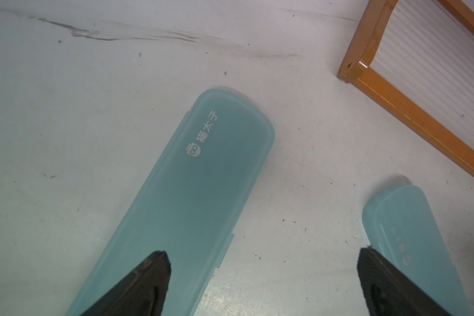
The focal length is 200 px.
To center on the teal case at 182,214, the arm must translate left.
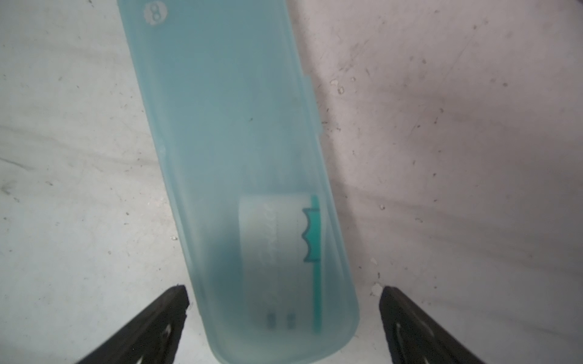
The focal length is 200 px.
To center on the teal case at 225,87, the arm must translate left.
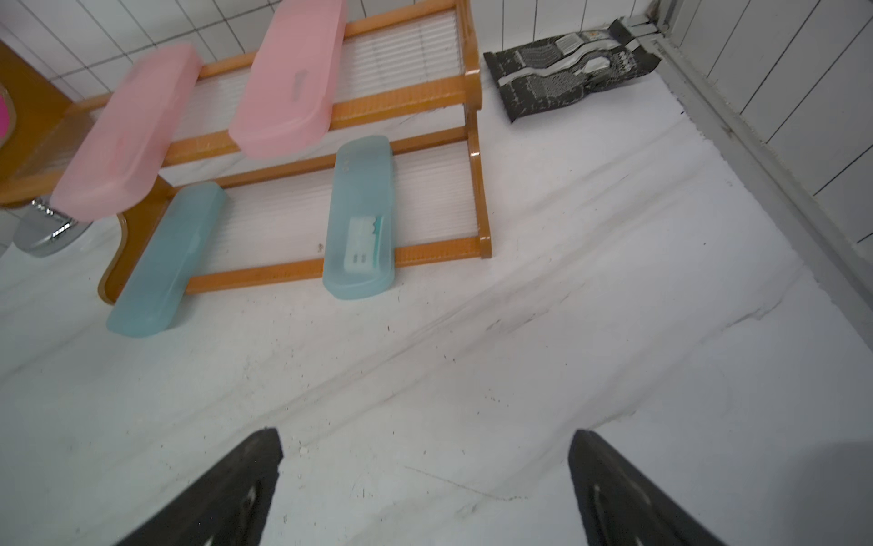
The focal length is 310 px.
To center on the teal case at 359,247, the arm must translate left.
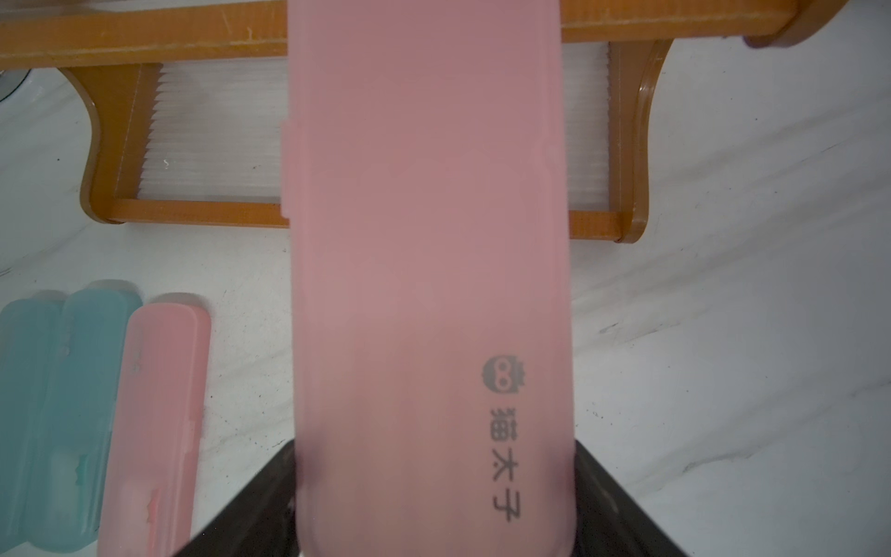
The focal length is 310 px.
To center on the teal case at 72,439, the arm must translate left.
